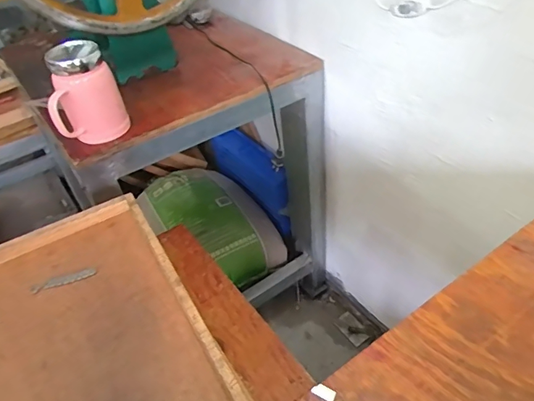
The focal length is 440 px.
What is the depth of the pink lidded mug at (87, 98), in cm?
66.8
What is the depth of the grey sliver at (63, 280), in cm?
54.6
